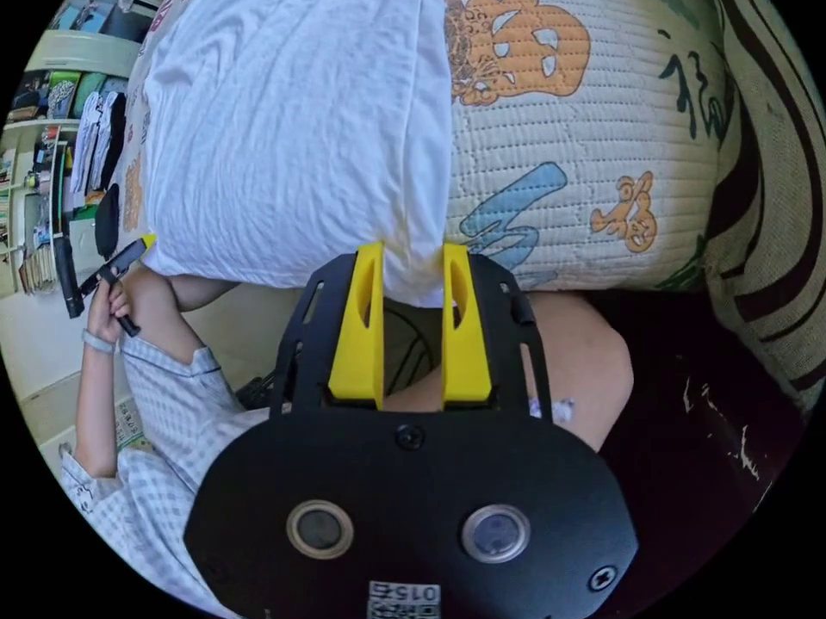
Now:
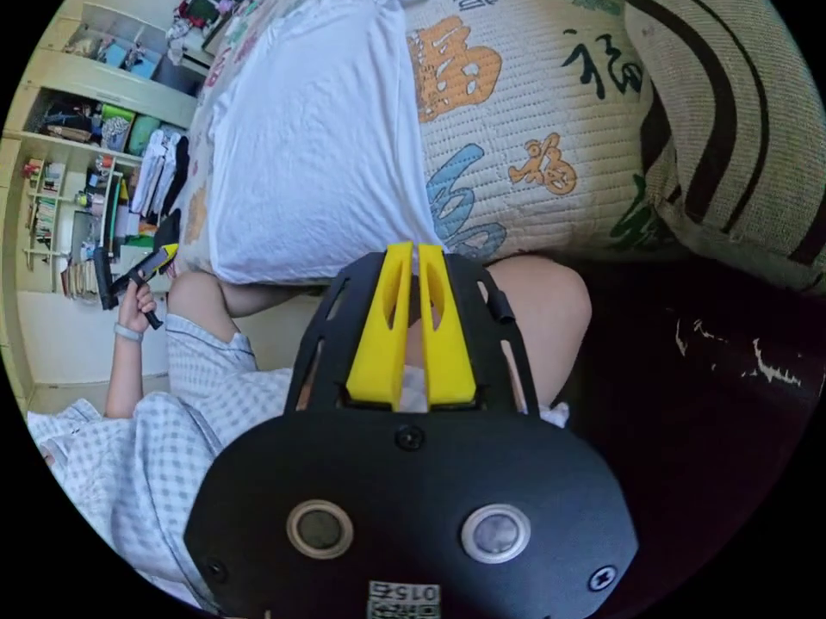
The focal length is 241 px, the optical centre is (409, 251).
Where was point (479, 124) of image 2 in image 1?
[562, 131]
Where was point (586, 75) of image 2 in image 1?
[682, 100]
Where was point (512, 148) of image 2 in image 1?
[602, 182]
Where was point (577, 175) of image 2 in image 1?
[657, 231]
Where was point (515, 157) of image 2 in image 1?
[603, 198]
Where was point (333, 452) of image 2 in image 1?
on the gripper
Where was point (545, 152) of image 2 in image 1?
[636, 197]
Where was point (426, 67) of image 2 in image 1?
[474, 14]
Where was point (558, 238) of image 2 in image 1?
[607, 285]
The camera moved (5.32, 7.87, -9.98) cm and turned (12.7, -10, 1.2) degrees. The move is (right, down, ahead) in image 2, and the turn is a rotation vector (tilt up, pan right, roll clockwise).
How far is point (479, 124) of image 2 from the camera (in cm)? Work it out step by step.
In image 1: (562, 131)
Lens distortion: too large to triangulate
Depth by eye ~ 23.0 cm
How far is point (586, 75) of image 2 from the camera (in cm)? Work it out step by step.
In image 1: (682, 100)
Lens distortion: too large to triangulate
Depth by eye ~ 18.0 cm
